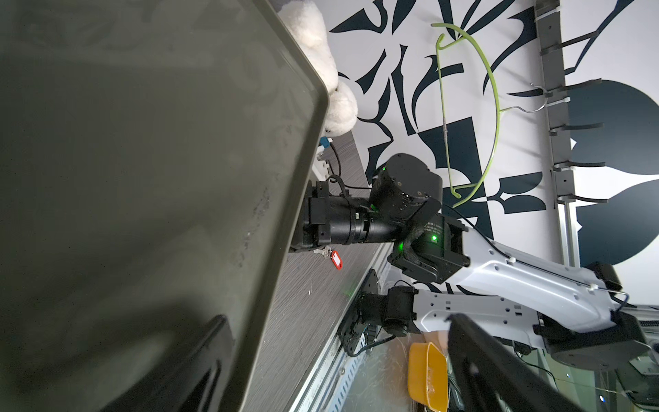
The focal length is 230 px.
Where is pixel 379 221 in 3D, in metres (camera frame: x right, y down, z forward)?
(0.053, 0.026, 0.278)

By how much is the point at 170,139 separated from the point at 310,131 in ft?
0.30

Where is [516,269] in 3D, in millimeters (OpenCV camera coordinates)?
(221, 82, 282)

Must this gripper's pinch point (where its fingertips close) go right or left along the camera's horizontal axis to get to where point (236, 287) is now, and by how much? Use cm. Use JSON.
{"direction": "left", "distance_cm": 4.6}

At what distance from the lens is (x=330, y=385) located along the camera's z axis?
17.51 inches

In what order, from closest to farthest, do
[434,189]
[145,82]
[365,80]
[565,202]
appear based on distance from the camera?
[145,82] → [434,189] → [565,202] → [365,80]

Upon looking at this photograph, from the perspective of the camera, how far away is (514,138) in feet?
1.82

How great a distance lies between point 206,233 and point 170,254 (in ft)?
0.05

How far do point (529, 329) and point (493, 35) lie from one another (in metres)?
0.55

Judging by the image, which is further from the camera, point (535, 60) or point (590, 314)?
point (535, 60)

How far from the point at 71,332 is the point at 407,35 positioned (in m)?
0.71

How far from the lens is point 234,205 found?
0.11 m

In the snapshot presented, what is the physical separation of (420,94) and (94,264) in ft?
2.24

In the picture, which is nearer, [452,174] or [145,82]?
[145,82]

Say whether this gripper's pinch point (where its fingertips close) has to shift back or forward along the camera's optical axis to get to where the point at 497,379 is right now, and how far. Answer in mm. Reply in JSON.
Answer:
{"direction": "back", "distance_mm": 27}

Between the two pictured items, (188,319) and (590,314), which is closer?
(188,319)

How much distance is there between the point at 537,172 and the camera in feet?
1.83

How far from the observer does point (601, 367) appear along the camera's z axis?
28.2cm

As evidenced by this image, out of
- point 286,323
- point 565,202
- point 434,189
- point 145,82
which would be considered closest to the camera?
point 145,82

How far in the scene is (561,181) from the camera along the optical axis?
520 mm

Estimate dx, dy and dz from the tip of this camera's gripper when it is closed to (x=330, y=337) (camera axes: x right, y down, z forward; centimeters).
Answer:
(-1.2, 21.4, 37.2)

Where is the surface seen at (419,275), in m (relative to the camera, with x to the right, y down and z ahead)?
(0.103, 0.089, 0.284)

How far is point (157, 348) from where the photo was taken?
80 millimetres

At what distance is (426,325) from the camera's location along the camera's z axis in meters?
0.45

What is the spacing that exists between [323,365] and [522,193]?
610mm

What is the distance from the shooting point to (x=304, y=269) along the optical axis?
439 mm

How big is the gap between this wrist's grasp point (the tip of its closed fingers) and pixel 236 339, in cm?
4.6
